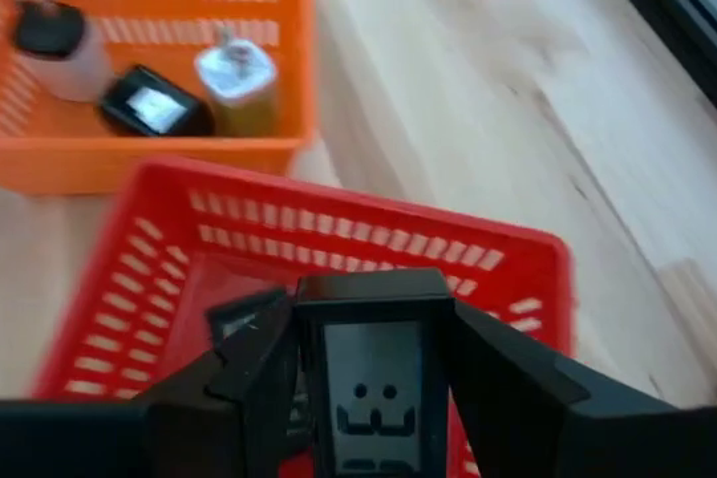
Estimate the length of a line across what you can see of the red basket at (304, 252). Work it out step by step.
Real size ≈ 15.2 cm
Edge pixels: (83, 283), (559, 239)
Size in the image = √((559 − 83)² + (283 − 239)²) = 478 px
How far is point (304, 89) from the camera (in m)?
0.165
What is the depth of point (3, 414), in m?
0.035
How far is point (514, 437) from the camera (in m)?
0.070
